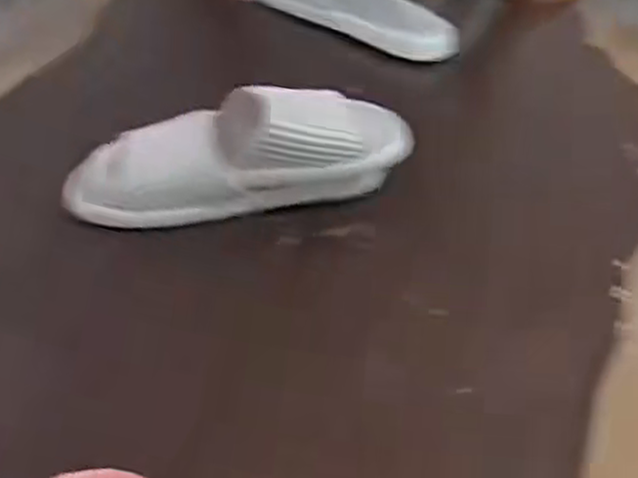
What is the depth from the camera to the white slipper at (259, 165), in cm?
65.5
